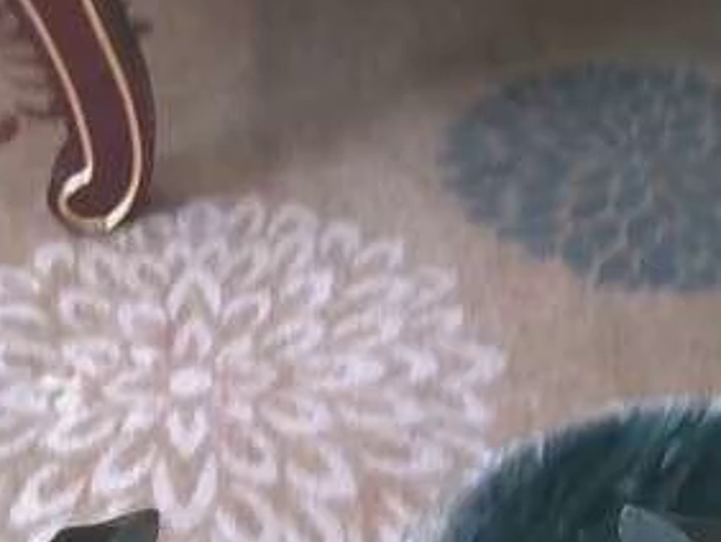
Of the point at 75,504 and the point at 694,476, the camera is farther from the point at 75,504.
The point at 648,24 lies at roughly 117 centimetres from the camera.
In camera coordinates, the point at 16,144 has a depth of 98 centimetres.
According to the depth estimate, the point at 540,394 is 72 centimetres from the camera.
